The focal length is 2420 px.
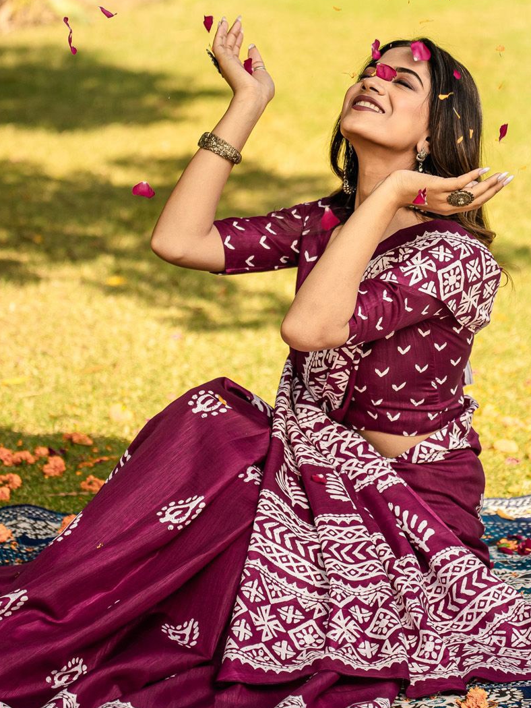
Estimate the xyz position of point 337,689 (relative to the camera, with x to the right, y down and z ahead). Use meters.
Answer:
(0.17, 0.78, 5.67)

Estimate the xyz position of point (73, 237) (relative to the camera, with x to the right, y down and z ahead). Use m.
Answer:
(-1.15, -0.70, 14.50)

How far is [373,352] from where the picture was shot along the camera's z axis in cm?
627

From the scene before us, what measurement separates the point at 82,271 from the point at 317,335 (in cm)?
777

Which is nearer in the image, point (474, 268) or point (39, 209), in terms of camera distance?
point (474, 268)

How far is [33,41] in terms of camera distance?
72.7 ft

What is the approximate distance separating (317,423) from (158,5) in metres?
18.4

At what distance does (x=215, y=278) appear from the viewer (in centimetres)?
1361

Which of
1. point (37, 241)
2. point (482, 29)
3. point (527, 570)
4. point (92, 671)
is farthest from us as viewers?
point (482, 29)

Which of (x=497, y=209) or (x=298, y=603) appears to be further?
(x=497, y=209)

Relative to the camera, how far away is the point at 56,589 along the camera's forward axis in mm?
5644

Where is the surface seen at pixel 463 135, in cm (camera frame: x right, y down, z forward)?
(51, -57, 625)

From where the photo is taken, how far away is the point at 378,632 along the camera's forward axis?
579 cm

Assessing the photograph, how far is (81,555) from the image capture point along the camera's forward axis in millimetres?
5717

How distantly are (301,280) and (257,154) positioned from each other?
36.0ft

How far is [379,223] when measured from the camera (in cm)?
579

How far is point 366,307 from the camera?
587 centimetres

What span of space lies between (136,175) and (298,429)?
10.5m

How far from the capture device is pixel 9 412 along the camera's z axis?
9.96 meters

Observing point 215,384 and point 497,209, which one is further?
point 497,209

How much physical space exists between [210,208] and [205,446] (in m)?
0.80

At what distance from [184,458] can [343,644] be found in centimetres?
61

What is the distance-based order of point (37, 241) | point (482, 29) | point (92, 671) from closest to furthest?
point (92, 671) → point (37, 241) → point (482, 29)
